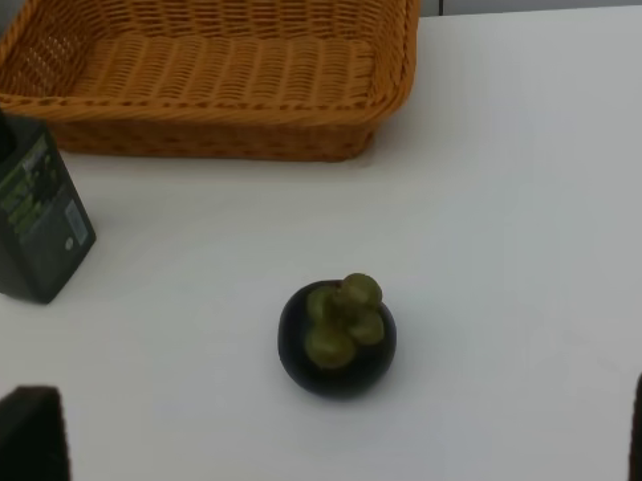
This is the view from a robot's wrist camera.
From the viewpoint of this photo, the mangosteen @ (337, 335) is 41 cm away.
As the crow flies, the spot at pixel (45, 420) to the mangosteen @ (337, 335) is 30 cm.
The 3D distance between the spot at pixel (533, 149) and the spot at pixel (194, 70) comes to 28 cm.
In camera coordinates, the spot at pixel (133, 313) has a depth of 49 cm.
Measured in 3D, the distance from the spot at pixel (133, 313) to the spot at pixel (492, 101) is 30 cm.
In this image, the depth of the spot at pixel (45, 183) is roughly 46 cm.
Measured in 3D, the distance from the spot at pixel (45, 183) to the spot at pixel (374, 163) is 22 cm.
